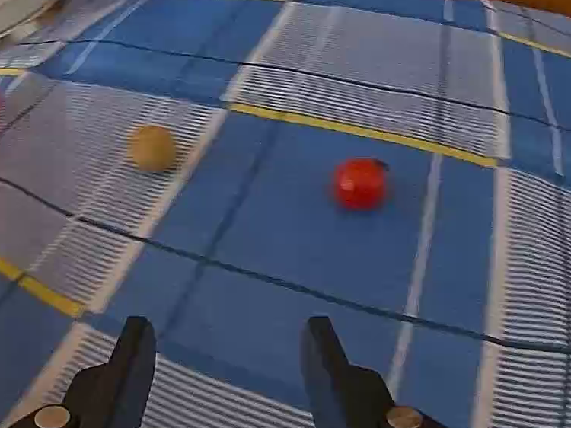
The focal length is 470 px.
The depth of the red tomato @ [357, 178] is 8.5 inches.
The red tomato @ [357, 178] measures 1.0 inches across.
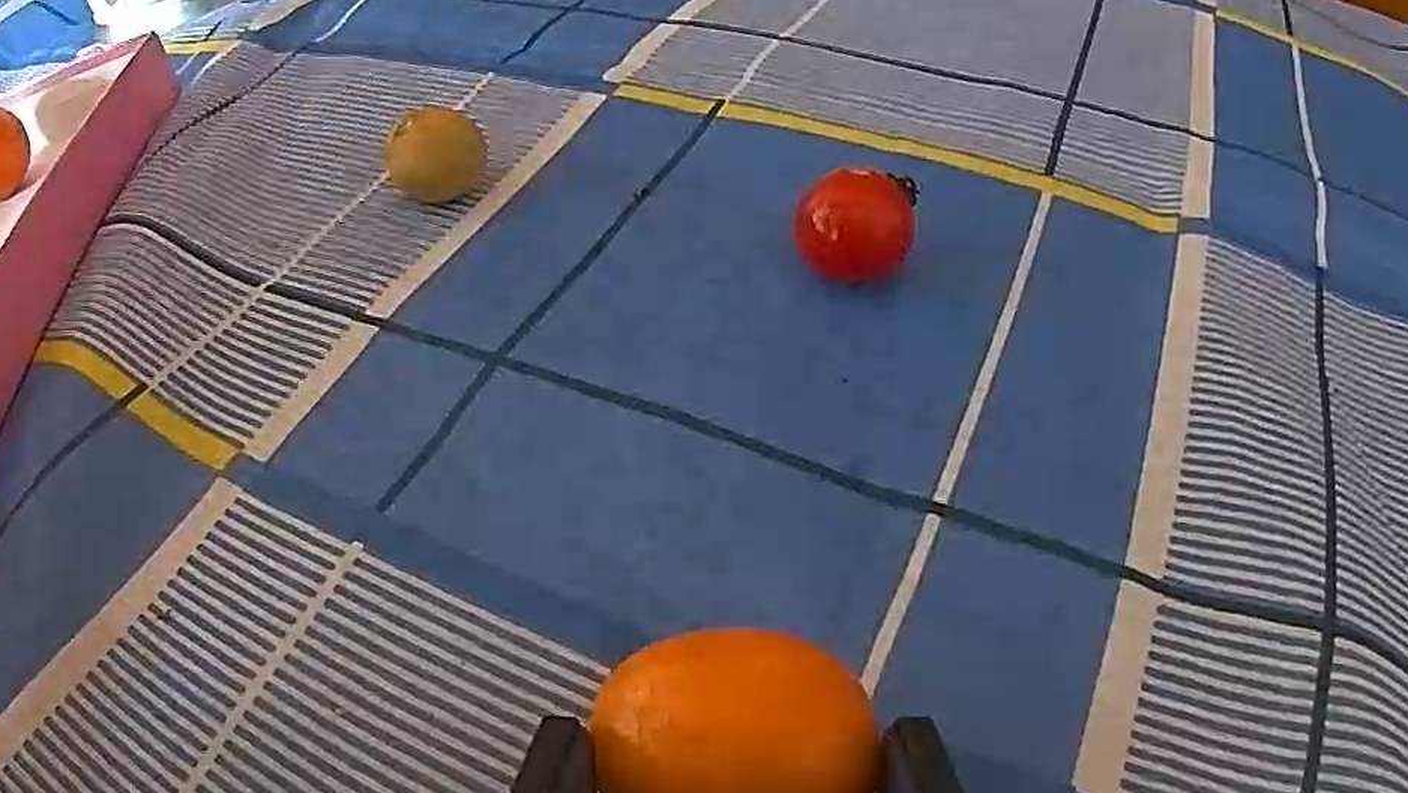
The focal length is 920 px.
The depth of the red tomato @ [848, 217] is 7.5 inches.
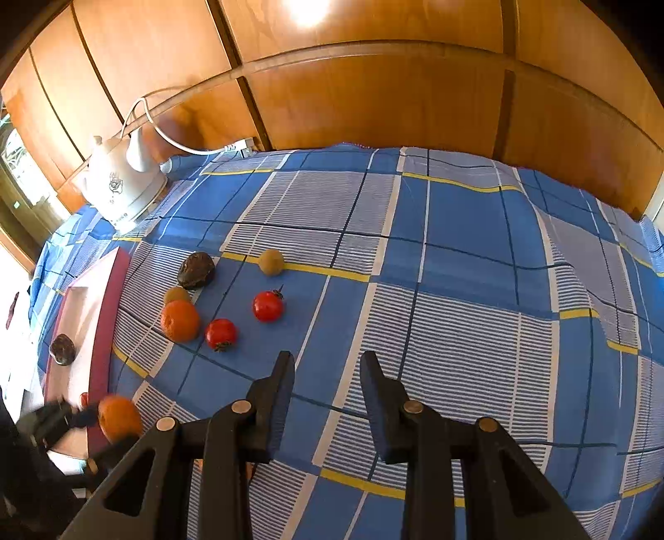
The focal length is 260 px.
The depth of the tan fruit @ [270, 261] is 8.9 inches.
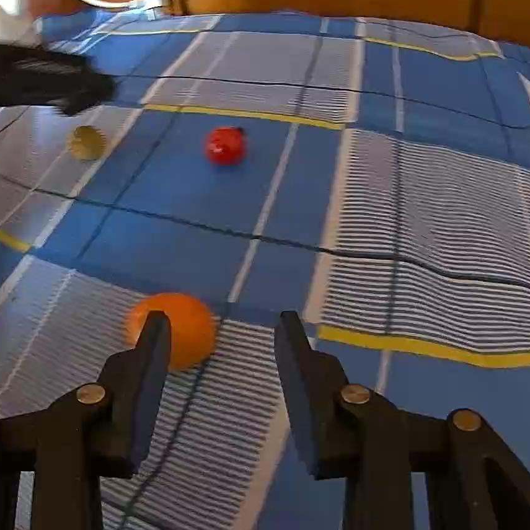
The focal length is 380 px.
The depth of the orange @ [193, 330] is 5.9 inches.
